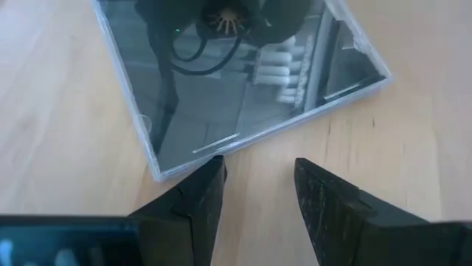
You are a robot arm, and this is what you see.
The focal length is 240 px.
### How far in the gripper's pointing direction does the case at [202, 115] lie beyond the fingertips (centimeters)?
2.1 cm

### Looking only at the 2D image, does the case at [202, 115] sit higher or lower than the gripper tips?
higher

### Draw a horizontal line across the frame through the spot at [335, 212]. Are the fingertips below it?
no

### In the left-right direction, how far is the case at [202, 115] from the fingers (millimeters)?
left 28 mm

